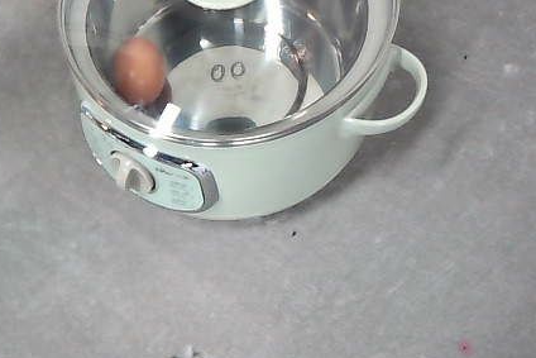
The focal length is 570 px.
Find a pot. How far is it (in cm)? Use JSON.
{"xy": [258, 172], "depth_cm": 39.8}
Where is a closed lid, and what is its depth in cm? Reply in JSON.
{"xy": [310, 22], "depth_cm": 47.2}
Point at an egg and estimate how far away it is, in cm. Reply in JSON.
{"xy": [142, 68], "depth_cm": 46.8}
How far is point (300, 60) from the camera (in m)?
0.499
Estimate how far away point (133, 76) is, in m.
0.465
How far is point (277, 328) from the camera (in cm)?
45.9
